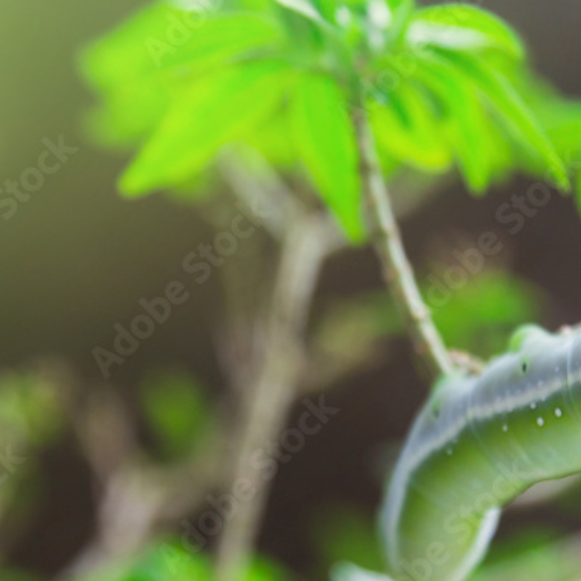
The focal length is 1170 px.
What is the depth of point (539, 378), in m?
0.144
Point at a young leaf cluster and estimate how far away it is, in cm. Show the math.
Pixel: (313, 73)
Edge pixels: (84, 55), (532, 92)
Apparent size = sqrt((532 - 84)^2 + (92 - 55)^2) = 450 px
Physical size: about 6.9 cm
Distance from the camera = focal length * physical size / apparent size = 1170 * 6.9 / 450 = 17.9 cm
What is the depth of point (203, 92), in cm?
18.5
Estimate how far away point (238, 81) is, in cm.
17.8
